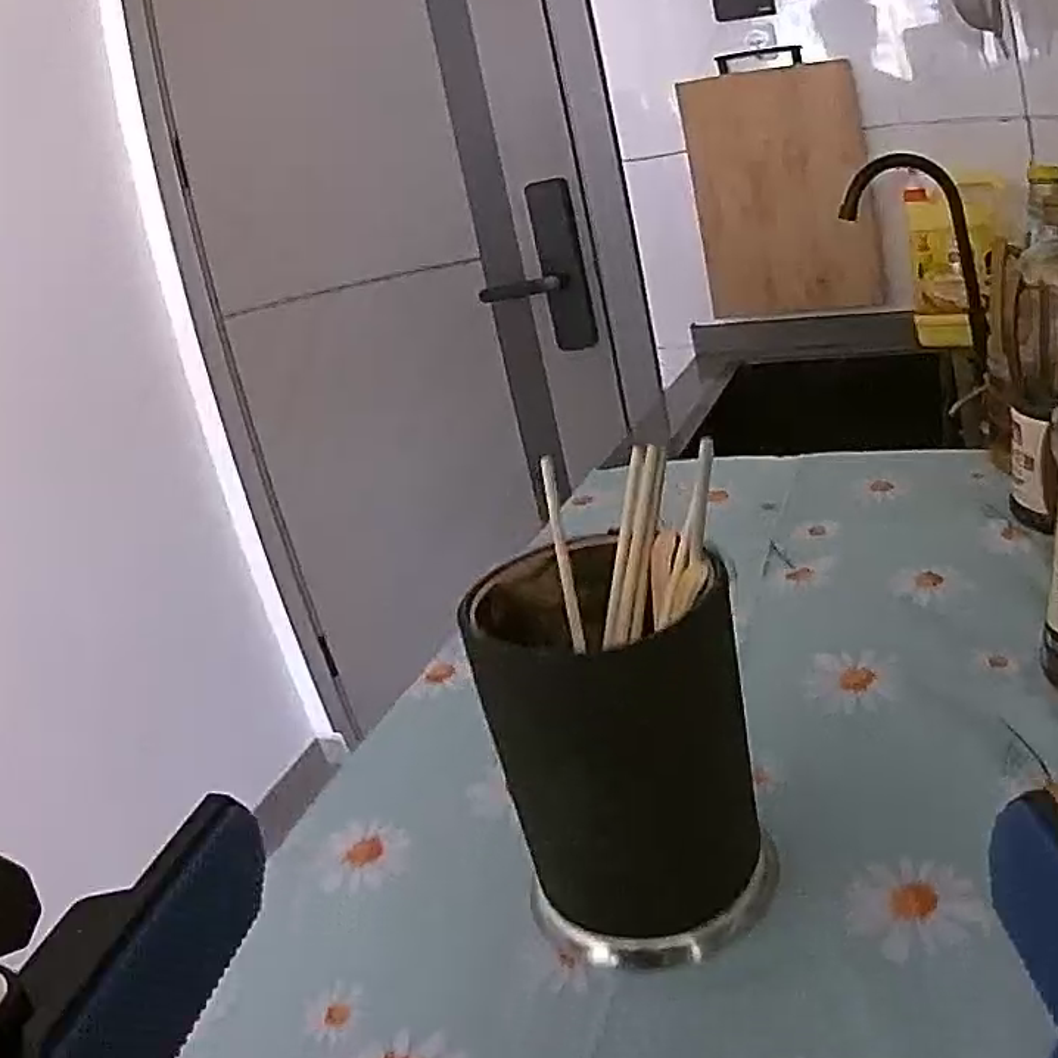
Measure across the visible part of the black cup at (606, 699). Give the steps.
Real size ≈ 19.1 cm
Endpoints: (585, 538), (642, 959)
Size in pixels = √((642 − 585)² + (959 − 538)²) = 425 px
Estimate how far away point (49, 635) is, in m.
1.386
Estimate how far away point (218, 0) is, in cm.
131.2
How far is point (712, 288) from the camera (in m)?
1.313
